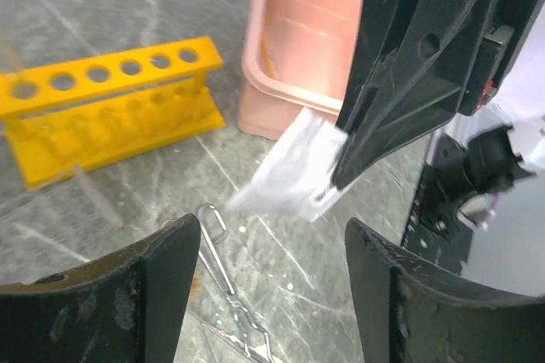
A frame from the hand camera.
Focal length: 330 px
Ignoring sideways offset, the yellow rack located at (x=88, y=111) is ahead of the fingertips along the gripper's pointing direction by 22 centimetres.
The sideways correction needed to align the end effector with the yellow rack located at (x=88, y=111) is 23 centimetres left.
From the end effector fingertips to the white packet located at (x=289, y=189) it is 2 centimetres.
